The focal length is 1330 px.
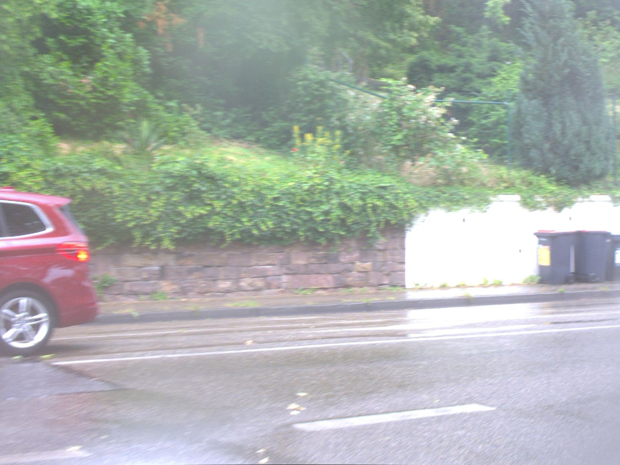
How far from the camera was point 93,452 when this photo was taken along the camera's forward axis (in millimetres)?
7767

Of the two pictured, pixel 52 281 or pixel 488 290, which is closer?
pixel 52 281

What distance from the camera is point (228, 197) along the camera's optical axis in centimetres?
2184

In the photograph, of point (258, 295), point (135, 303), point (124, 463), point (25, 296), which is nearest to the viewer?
point (124, 463)

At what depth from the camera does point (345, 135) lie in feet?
86.7

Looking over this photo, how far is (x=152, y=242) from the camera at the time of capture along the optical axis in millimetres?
21441

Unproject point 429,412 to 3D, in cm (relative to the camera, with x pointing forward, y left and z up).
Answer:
(927, -83, -124)

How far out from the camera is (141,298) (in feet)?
70.3

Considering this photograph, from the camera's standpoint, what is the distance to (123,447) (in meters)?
7.93

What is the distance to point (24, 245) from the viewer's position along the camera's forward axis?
1250 centimetres

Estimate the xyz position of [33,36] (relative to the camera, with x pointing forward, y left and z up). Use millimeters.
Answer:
(23358, 4891, 3436)

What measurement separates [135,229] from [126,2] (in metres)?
6.38

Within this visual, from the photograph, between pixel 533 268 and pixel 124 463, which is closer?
pixel 124 463

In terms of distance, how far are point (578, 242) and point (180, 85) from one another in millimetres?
8519

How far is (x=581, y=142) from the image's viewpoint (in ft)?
87.6

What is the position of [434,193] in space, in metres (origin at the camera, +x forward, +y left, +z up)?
(24.33, -2.28, 0.70)

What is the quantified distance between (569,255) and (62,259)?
48.1 feet

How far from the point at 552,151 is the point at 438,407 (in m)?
17.8

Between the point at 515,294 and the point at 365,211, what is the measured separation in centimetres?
397

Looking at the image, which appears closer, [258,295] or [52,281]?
[52,281]

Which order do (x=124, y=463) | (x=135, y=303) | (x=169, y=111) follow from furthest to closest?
1. (x=169, y=111)
2. (x=135, y=303)
3. (x=124, y=463)

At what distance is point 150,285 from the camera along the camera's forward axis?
70.4 feet

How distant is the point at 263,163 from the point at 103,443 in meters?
17.6
